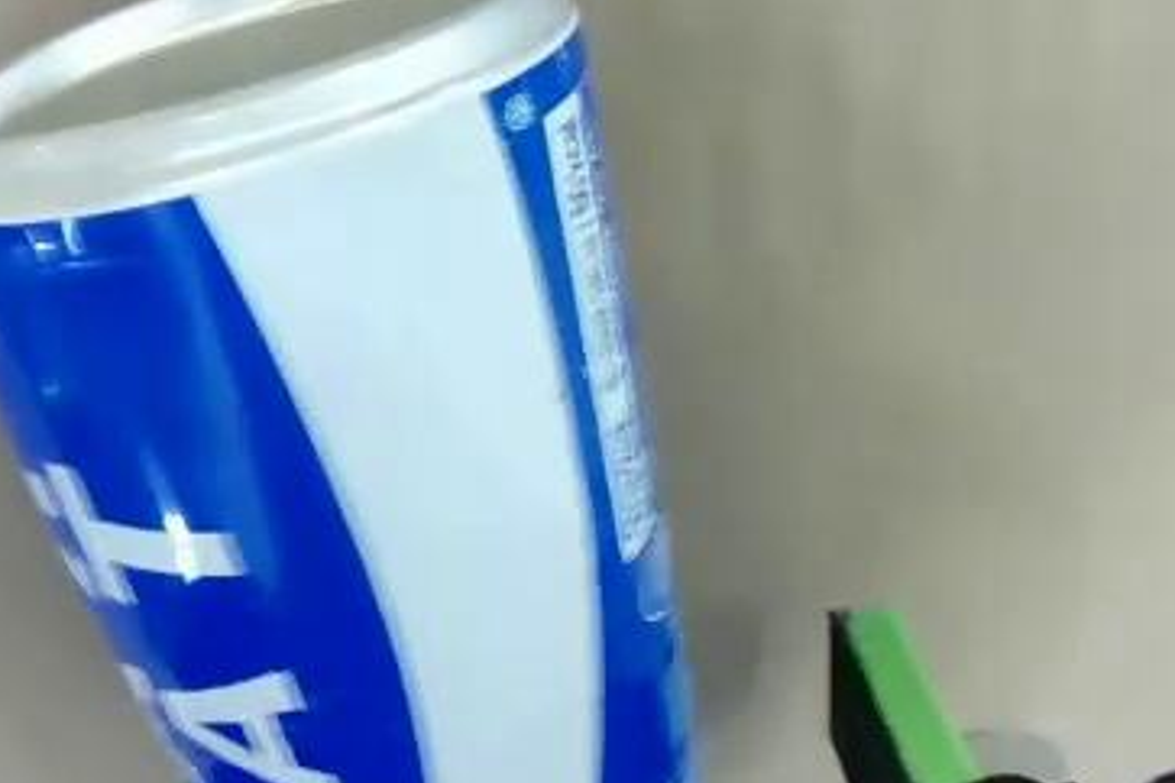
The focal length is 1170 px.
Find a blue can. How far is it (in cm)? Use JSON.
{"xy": [341, 493], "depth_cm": 8.0}
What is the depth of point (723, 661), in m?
0.15
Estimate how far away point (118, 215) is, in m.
0.07
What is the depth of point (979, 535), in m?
0.15
